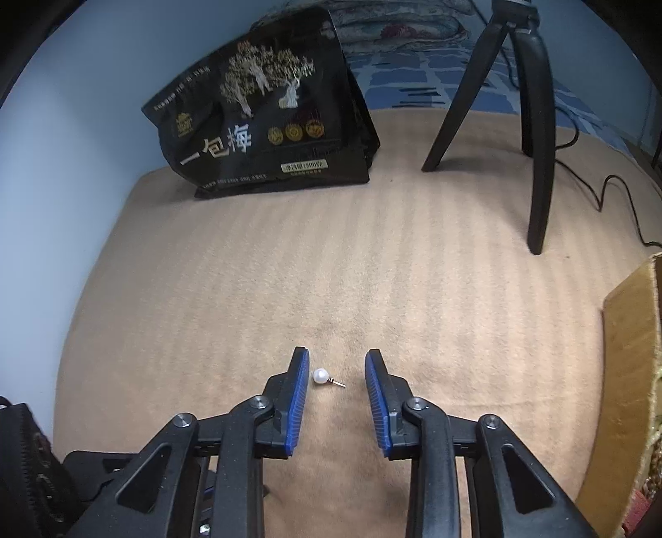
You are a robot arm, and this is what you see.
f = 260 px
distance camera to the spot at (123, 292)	9.9 inches
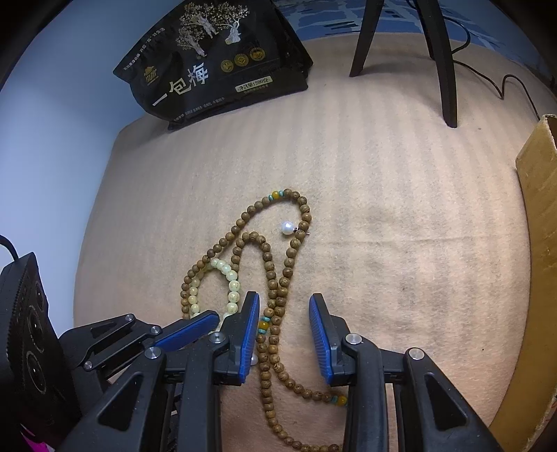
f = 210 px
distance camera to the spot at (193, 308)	6.1 inches
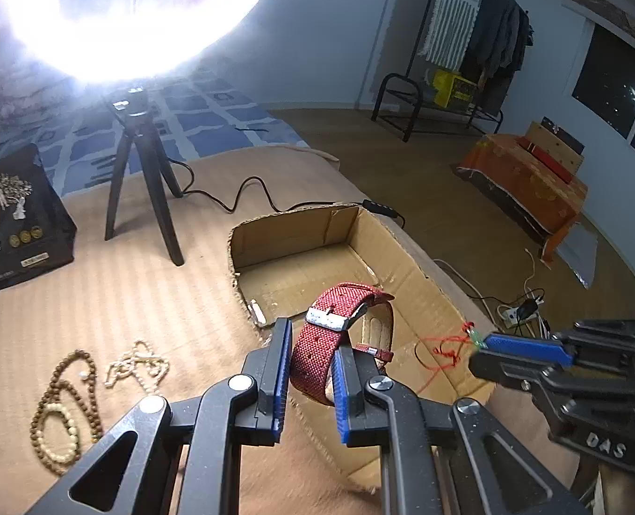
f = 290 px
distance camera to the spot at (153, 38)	6.6 inches
